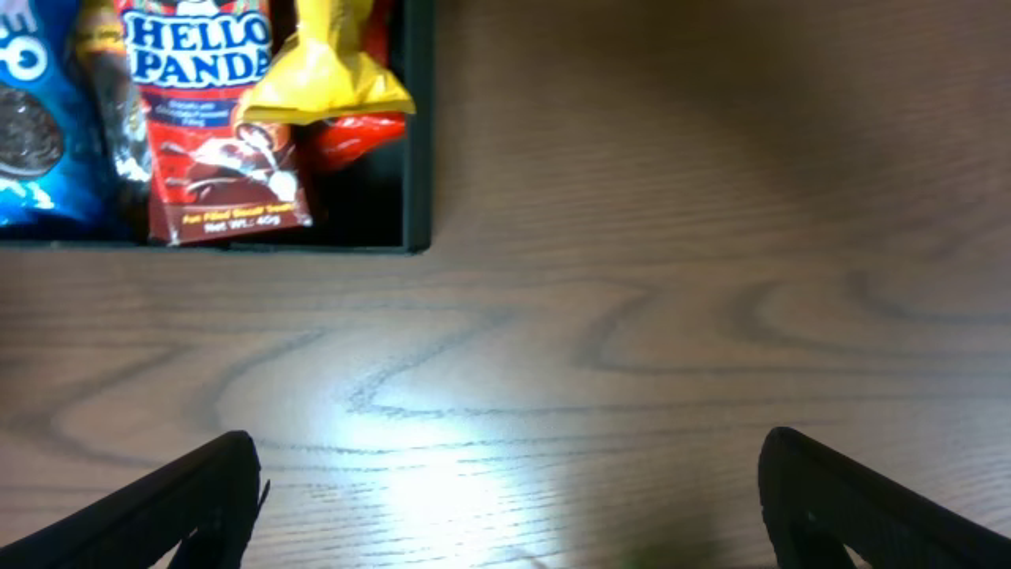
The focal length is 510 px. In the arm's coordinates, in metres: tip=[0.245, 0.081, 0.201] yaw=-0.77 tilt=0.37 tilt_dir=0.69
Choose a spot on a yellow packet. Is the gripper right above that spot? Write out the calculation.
Yellow packet: at (324, 81)
Where the gripper would land: (487, 319)
Gap right in the picture ≈ -0.063 m
Gap up in the picture ≈ 0.105 m
Picture right, in the arm's axes = (cos(yaw), sin(yaw)) = (cos(-0.77), sin(-0.77)) = (0.718, -0.696)
Picture up, in the arm's axes = (-sin(yaw), cos(yaw)) = (0.696, 0.718)
Move = gap right × picture right + gap up × picture up = -0.063 × (0.718, -0.696) + 0.105 × (0.696, 0.718) = (0.028, 0.119) m
Target = tip + move = (0.245, 0.081) + (0.028, 0.119) = (0.273, 0.200) m
Length of the move = √(0.028² + 0.119²) = 0.122 m
Lined up (within 0.02 m)? 0.122 ≥ 0.02, so no
